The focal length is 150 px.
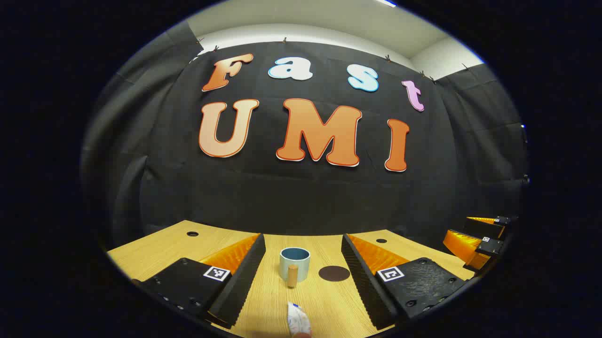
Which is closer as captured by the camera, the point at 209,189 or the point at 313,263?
the point at 313,263

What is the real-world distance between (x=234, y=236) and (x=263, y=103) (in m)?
0.715

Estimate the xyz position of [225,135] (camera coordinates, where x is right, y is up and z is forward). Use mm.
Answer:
(-373, 201, 651)

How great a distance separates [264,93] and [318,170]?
1.726 ft

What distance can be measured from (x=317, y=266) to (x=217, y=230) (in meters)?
0.481

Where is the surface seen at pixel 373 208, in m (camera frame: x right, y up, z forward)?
(0.356, -0.204, 0.667)

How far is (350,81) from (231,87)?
2.201ft

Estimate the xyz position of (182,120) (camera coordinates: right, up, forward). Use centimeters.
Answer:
(-71.7, 35.0, 64.4)

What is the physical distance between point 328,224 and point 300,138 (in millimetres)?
474

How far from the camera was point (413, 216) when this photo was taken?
0.672 metres

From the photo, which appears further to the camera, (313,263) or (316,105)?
(316,105)

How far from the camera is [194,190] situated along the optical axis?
0.651 m

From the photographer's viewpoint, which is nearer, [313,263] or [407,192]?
[313,263]

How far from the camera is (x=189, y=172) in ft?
2.130

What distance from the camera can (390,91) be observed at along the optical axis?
0.665 m

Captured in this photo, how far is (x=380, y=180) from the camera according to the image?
670mm

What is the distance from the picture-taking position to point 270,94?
0.663 metres

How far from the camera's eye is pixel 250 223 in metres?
0.661

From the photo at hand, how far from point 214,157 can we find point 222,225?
0.392 meters

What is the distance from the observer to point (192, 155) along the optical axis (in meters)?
0.649

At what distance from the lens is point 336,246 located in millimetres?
533
